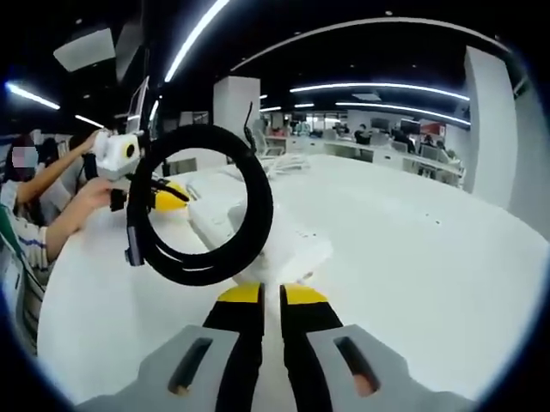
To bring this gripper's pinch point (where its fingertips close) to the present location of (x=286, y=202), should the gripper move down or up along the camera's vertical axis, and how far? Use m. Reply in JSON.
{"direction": "up", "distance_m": 0.062}

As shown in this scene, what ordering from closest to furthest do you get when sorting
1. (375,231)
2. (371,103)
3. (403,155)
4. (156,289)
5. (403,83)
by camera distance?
1. (156,289)
2. (375,231)
3. (403,155)
4. (403,83)
5. (371,103)

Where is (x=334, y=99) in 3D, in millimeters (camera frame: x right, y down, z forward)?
(1941, -3343, 4770)

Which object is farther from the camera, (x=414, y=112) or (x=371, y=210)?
(x=414, y=112)

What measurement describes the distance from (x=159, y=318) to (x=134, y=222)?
0.316ft

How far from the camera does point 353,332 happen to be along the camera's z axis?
0.191ft

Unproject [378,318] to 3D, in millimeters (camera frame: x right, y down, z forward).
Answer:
(89, 96, 112)

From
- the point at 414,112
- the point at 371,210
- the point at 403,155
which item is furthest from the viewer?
the point at 414,112

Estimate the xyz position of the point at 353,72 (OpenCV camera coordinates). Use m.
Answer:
(1.957, -3.227, 3.207)

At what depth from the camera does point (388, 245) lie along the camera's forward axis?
206 millimetres

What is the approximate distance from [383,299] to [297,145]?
9.662 ft

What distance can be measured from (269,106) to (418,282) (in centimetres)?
635.6

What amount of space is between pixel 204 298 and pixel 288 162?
501 millimetres

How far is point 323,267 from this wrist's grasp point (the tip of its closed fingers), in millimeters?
70

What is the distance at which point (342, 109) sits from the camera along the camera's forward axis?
4.808 m

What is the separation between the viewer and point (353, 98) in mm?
4500

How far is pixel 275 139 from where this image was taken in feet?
11.314

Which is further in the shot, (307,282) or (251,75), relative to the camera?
(251,75)

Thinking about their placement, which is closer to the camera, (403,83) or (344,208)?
(344,208)

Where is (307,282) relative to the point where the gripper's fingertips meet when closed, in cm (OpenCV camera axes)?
(2.2, 1.9, 3.5)

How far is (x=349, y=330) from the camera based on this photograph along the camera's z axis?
60 millimetres

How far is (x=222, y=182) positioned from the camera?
47.8 centimetres

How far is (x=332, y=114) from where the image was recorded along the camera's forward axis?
4991 mm

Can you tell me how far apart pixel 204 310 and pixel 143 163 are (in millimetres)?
124

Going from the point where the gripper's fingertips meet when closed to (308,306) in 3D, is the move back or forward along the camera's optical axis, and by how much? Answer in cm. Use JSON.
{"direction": "back", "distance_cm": 4.4}

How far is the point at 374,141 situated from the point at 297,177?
9.436 feet

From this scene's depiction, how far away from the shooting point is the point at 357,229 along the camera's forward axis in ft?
0.823
